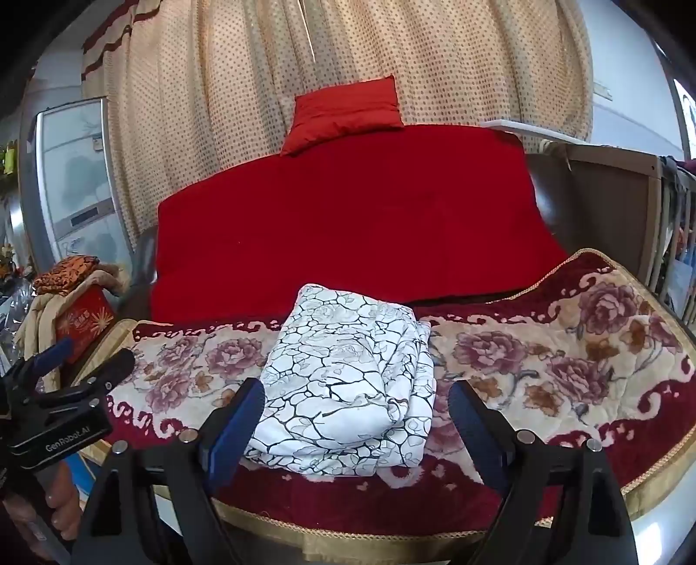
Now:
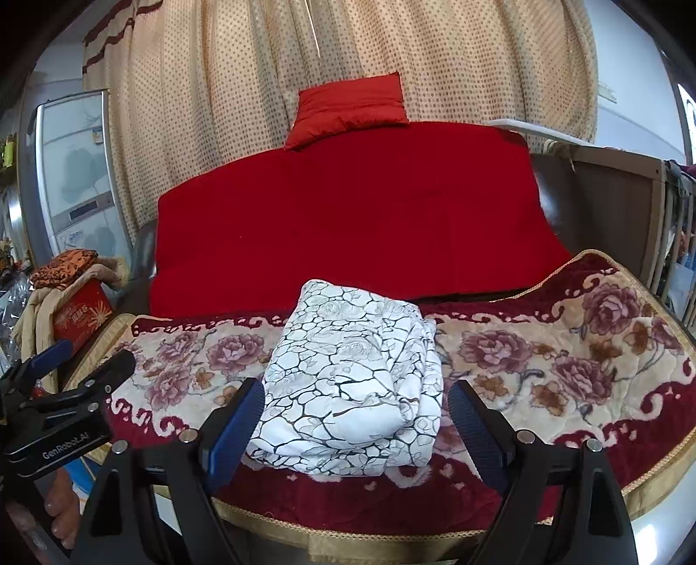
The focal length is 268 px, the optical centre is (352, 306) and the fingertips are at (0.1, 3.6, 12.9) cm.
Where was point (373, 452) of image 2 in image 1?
[364, 452]
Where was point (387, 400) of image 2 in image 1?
[375, 401]
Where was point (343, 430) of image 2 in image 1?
[332, 430]
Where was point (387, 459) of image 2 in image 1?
[378, 459]
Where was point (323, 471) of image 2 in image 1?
[316, 471]
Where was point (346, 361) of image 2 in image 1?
[338, 363]
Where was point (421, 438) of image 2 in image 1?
[411, 439]
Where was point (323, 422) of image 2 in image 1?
[313, 422]
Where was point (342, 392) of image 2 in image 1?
[332, 393]
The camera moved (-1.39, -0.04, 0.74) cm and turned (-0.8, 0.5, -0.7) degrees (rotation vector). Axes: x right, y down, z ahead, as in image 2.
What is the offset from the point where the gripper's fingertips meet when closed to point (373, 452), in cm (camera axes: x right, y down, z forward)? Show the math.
Same point in image 1: (364, 452)
Lens distortion: too large to triangulate
Depth ≈ 26.5 cm
Right of the camera ≈ 2.3 cm
Down from the camera ≈ 16.2 cm
Offset = (right, down, depth) - fingertips = (2.3, 16.2, 26.5) - (0.1, 3.6, 12.9) = (2.2, 12.6, 13.6) cm
Between the fingers? no
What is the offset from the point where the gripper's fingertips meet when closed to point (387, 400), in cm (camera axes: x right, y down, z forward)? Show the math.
Same point in image 1: (375, 401)
Lens distortion: small
With the camera's turn undone = (375, 401) rotated by (0.8, -0.5, 0.7) degrees = (371, 397)
Parallax in x = 371 - 387 = -16 px
Pixels from centre = 371 - 352 = 19 px
Depth = (focal length * move right - pixels from centre * move ahead) / parallax = (268 * (-1.39) - 19 * 0.74) / (-16) = (-372.52 - 14.06) / (-16) = -386.58 / (-16) = 24.2 cm
Right of the camera ≈ 3.3 cm
Down from the camera ≈ 8.9 cm
Offset = (right, down, depth) - fingertips = (3.3, 8.9, 24.2) - (0.1, 3.6, 12.9) = (3.2, 5.3, 11.3) cm
Between the fingers? no
